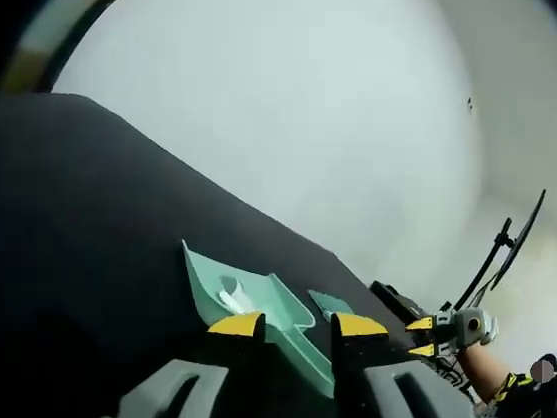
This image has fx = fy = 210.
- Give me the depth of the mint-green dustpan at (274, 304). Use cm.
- Its depth is about 24.1 cm.
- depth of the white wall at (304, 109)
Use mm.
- 647 mm.
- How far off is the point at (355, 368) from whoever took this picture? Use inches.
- Estimated at 2.2 in.
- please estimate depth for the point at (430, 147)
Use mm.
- I'd estimate 940 mm.
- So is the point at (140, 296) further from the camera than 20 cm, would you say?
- Nope
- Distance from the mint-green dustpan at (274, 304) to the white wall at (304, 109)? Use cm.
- ~61.1 cm
